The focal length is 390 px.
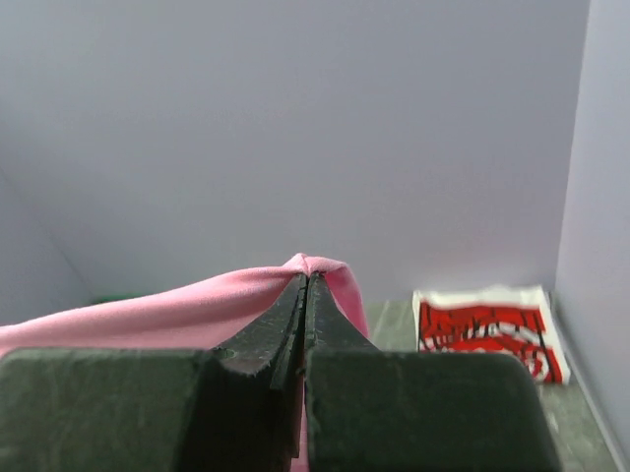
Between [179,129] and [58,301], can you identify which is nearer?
[179,129]

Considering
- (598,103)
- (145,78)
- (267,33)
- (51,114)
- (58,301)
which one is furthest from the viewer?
(58,301)

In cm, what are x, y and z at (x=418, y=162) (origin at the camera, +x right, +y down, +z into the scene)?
(18.2, -13.7, 73.7)

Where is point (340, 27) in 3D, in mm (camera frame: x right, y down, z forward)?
(28, -339, 627)

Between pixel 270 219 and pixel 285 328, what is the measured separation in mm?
779

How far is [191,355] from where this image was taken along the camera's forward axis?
3.4cm

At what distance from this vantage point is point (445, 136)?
2.303 ft

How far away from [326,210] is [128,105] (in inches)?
17.54

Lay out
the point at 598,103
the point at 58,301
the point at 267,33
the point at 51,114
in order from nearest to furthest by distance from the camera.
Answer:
1. the point at 598,103
2. the point at 267,33
3. the point at 51,114
4. the point at 58,301

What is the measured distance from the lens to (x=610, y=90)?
536mm

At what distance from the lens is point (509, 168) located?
2.355ft

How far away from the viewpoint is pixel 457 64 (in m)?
0.633

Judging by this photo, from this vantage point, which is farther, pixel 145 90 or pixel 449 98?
pixel 145 90

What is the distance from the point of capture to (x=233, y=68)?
688 mm

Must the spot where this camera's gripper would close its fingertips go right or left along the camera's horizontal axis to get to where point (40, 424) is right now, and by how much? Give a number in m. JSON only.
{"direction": "left", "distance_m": 0.017}

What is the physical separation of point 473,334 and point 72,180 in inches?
36.91

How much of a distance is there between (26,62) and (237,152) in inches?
17.03

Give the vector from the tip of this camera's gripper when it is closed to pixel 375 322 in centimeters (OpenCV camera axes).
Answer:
(12.4, 18.0, 72.9)

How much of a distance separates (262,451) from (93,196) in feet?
3.266

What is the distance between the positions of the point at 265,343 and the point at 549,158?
76.4cm

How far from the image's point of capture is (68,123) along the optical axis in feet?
2.614

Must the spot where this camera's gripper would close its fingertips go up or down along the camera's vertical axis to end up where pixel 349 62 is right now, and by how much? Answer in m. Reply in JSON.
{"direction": "up", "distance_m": 0.311}

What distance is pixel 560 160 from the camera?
696 millimetres

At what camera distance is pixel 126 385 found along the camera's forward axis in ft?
0.105

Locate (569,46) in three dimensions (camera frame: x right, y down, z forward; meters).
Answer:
(0.384, -0.293, 0.596)

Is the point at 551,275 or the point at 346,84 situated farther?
the point at 551,275

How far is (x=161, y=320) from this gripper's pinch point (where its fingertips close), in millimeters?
71
